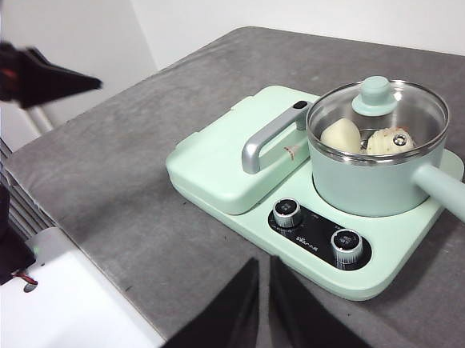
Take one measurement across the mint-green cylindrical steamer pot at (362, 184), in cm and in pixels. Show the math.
Real size ≈ 16.0 cm
Opposite edges: (397, 213), (413, 83)
Size in pixels = √((413 - 397)² + (213 - 83)²) = 131 px
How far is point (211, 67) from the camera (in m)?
0.954
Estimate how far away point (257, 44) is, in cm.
101.4
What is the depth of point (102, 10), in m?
1.426
